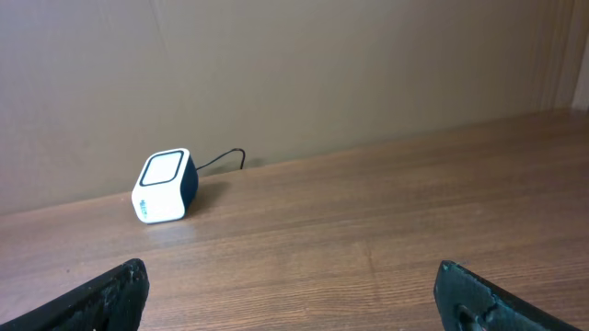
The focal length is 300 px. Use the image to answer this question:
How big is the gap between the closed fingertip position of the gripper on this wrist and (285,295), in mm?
250

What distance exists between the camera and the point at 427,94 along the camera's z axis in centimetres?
58.4

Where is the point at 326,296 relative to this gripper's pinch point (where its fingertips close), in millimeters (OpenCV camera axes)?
(36, 102, 214)

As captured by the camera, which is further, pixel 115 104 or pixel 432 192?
pixel 115 104

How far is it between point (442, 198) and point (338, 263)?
0.184m

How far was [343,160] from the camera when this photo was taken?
58.5 centimetres

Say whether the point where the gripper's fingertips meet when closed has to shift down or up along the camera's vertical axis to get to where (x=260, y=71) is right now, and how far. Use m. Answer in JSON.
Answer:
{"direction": "up", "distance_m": 0.211}

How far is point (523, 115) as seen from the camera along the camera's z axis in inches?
23.68

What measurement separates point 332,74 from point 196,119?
28.6 cm

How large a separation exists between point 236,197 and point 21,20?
491 mm

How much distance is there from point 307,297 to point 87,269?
34.1 cm

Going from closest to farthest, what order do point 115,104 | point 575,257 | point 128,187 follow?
1. point 575,257
2. point 115,104
3. point 128,187

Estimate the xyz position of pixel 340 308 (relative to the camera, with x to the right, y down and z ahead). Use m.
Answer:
(0.049, 0.142, 0.293)

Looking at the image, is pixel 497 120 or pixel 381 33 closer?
pixel 381 33

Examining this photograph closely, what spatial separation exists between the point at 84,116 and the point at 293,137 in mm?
428

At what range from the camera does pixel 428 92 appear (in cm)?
58.3

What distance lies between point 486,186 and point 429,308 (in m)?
0.232

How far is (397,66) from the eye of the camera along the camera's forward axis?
56.1cm

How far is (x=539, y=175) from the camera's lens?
41.7 cm

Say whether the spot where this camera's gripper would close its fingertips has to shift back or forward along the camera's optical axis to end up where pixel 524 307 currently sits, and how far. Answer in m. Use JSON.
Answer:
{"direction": "back", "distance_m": 0.031}

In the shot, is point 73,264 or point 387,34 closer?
point 73,264

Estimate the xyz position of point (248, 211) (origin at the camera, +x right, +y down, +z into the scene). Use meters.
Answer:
(-0.072, 0.076, 0.491)

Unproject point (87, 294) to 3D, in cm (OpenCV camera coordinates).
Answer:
(-4.7, 3.0, 6.8)

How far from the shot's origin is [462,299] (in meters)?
0.080

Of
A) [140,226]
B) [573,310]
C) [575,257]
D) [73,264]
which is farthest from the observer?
[140,226]

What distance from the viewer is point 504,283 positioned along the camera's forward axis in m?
0.281

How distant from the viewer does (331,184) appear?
51.4 cm
